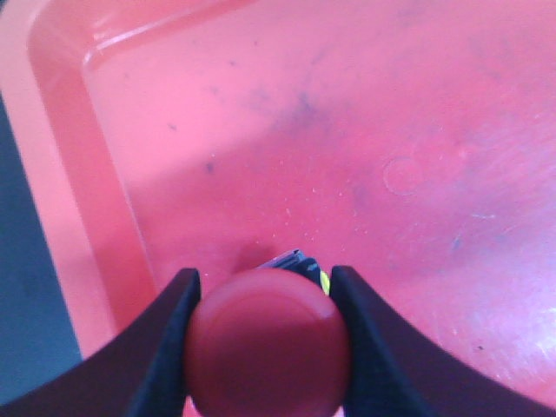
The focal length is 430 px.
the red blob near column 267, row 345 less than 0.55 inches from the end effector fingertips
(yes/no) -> no
